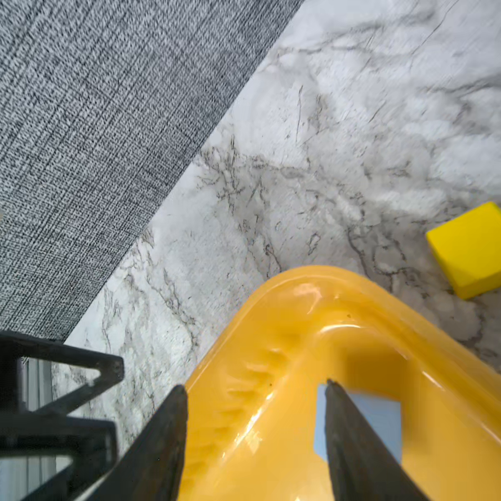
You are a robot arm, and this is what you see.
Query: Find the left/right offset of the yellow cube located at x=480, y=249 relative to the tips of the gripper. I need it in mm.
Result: Right 102 mm
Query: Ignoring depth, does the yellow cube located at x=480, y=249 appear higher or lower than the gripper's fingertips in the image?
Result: Higher
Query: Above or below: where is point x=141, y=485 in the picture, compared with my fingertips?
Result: Below
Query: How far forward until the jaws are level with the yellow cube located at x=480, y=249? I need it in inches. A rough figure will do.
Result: 2 in
